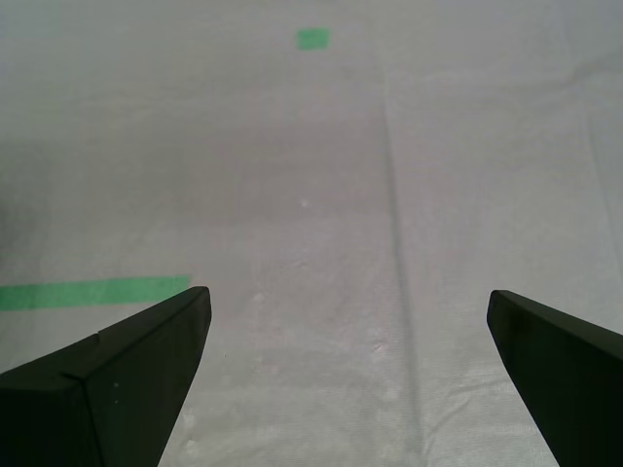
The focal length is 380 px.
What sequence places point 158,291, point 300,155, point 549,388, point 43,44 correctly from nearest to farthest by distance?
1. point 549,388
2. point 158,291
3. point 300,155
4. point 43,44

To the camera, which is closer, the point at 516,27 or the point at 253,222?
the point at 253,222

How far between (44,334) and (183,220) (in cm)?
13.1

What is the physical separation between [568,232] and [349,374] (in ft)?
0.669

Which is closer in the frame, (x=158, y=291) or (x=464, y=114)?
(x=158, y=291)

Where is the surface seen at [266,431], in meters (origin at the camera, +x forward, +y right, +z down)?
(0.262, -0.037, 0.137)

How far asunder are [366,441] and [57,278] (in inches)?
10.19

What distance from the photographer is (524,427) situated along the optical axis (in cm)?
26.4

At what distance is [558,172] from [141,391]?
33.8 cm

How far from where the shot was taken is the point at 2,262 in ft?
0.939

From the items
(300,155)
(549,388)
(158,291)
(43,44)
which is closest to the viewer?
(549,388)

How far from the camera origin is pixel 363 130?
0.312m

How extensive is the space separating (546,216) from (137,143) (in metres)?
0.337

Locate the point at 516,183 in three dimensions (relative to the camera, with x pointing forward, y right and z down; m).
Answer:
(0.303, 0.160, -0.043)

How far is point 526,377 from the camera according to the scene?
0.090m

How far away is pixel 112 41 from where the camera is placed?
0.330 meters

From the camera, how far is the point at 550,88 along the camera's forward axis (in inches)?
12.68

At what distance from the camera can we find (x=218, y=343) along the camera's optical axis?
27.5cm

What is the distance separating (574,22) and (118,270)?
44.6cm

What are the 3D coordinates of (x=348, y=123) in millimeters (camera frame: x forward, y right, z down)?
(313, 25, -94)

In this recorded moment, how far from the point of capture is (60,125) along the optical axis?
12.27 inches

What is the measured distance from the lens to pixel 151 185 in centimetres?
30.0

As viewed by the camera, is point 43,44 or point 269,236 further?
point 43,44
